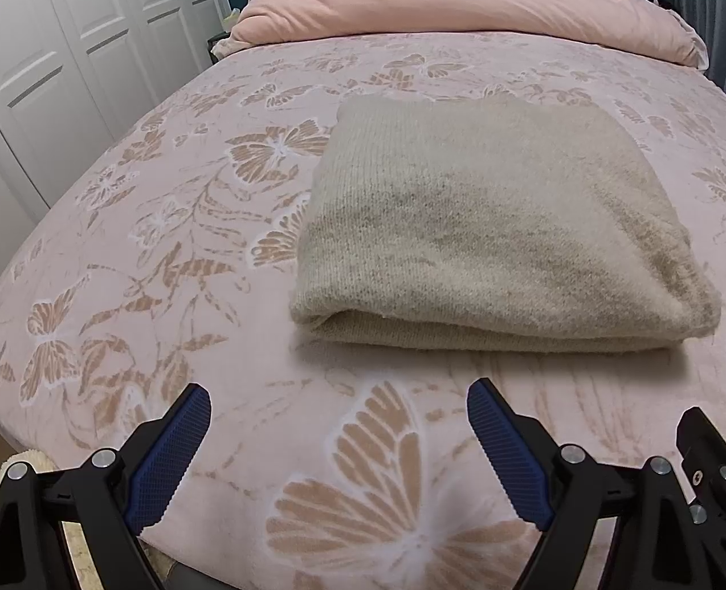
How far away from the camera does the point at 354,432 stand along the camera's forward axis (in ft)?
0.543

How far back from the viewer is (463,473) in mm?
147

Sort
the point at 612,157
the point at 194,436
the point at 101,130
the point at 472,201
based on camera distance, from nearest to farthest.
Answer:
the point at 194,436 → the point at 472,201 → the point at 612,157 → the point at 101,130

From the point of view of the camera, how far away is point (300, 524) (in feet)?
0.461

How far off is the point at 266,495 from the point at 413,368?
10.1cm

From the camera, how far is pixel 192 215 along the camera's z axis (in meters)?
0.297

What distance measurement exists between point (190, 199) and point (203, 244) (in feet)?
0.281

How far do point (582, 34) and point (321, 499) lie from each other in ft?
4.109

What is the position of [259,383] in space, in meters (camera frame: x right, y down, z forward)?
(-0.057, 0.050, 0.186)

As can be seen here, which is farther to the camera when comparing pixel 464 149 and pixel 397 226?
pixel 464 149

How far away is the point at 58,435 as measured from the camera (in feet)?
0.527

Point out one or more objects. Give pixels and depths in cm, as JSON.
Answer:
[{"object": "folded beige sweater", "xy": [485, 222], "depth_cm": 16.4}]

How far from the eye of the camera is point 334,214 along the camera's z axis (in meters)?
0.166

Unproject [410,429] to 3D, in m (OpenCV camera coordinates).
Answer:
(0.024, 0.066, 0.163)

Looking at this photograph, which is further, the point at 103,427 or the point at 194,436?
the point at 103,427

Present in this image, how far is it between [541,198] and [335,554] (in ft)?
0.681

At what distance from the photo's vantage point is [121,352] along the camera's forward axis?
0.204 metres

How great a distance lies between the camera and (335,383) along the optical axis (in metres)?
0.182
